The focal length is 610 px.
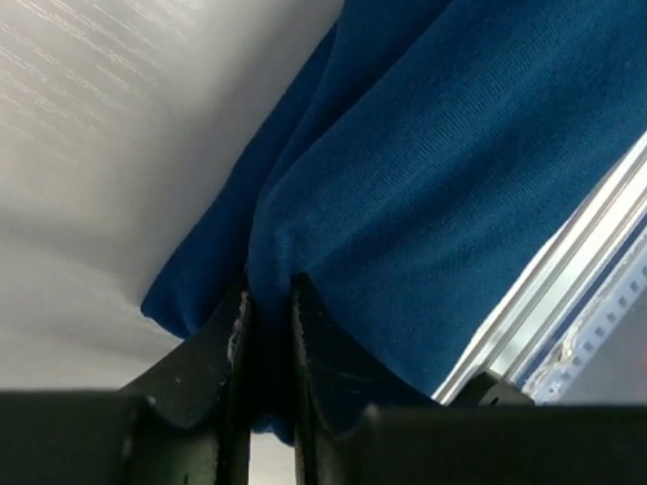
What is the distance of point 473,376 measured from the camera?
0.996 ft

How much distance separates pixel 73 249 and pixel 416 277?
0.086 meters

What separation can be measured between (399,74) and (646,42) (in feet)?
0.241

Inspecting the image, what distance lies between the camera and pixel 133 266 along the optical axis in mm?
148

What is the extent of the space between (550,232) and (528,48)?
61mm

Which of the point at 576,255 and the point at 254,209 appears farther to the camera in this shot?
the point at 576,255

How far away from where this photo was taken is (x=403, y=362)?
6.80 inches

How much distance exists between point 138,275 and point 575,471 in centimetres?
13.2

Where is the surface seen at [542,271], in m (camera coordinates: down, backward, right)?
(0.013, -0.294, 0.102)

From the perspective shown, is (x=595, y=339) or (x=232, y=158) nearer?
(x=232, y=158)

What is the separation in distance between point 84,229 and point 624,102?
14.5cm

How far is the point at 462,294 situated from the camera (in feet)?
0.569

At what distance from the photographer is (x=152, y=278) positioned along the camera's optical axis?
0.154m

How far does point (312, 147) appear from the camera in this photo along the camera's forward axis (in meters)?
0.138

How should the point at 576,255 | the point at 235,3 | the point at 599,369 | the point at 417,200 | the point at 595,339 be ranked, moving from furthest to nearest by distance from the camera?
the point at 599,369 > the point at 595,339 > the point at 576,255 > the point at 417,200 > the point at 235,3

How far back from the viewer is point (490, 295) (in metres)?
0.181

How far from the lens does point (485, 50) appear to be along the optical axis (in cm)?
13.9

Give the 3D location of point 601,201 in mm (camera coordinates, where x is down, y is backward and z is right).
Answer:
(-20, -295, 131)

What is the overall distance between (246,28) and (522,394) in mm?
255

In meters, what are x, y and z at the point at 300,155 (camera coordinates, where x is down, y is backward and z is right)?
(-0.021, -0.144, -0.006)

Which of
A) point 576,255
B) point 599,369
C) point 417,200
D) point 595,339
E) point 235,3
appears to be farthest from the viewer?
point 599,369

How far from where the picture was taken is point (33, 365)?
145 mm

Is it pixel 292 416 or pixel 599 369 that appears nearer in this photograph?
pixel 292 416
